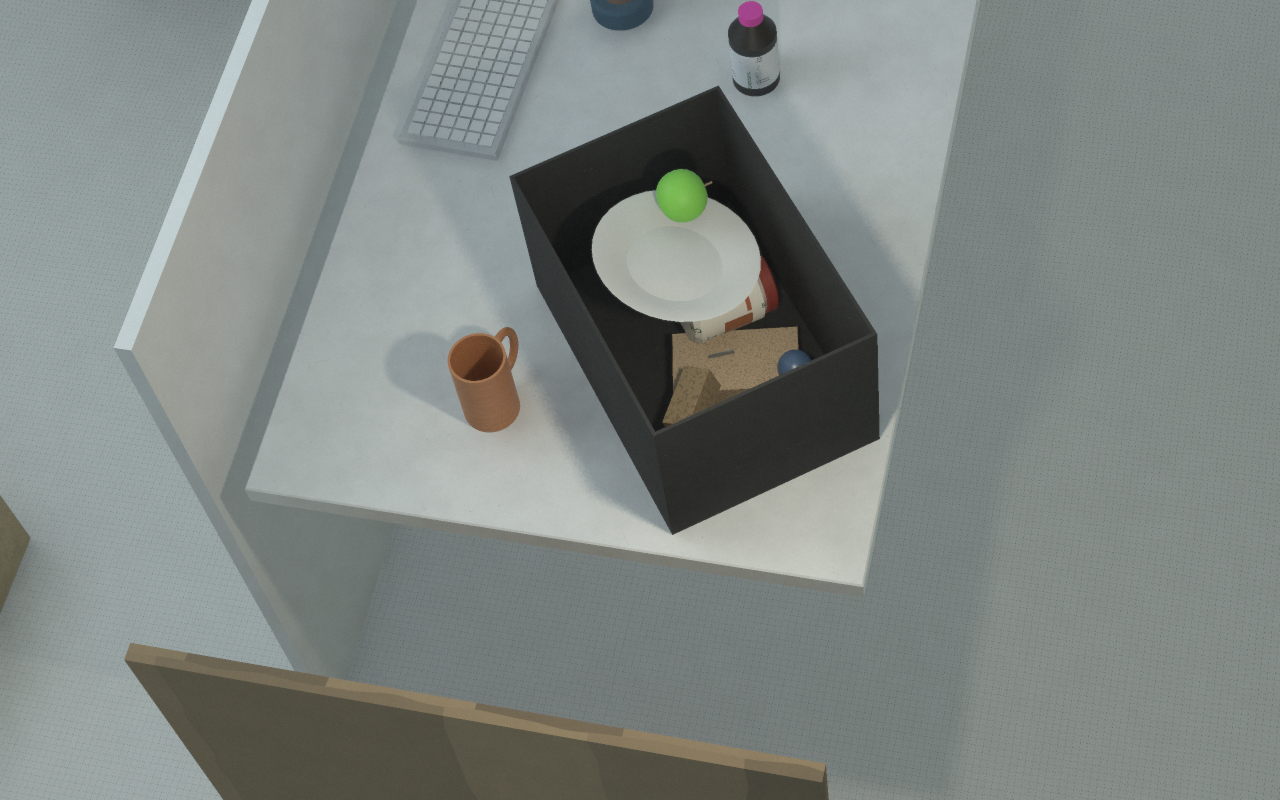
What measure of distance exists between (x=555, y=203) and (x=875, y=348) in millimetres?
435

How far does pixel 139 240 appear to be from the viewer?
3.655 m

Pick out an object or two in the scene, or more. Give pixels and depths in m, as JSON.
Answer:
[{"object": "mug", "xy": [486, 379], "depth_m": 2.526}, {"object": "bottle", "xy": [754, 51], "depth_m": 2.757}]

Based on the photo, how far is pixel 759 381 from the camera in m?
2.554

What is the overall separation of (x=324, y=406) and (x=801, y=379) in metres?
0.608

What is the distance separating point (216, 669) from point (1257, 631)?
1493 millimetres

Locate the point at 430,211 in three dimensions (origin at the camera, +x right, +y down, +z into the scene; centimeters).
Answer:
(-25.7, -23.2, 279.0)

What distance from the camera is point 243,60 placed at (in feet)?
8.347

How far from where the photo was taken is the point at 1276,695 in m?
3.063

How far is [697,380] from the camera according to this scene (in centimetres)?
251.5

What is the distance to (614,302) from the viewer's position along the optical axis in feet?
8.825

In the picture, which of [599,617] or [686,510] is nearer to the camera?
[686,510]

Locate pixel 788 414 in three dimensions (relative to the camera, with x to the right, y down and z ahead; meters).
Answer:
(0.159, 0.015, 2.426)

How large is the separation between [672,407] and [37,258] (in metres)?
1.544

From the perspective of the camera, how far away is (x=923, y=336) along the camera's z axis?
3.412m

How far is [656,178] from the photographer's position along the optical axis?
2646mm

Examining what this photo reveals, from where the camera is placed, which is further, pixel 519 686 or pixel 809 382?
pixel 519 686

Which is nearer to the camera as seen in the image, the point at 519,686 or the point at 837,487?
the point at 837,487
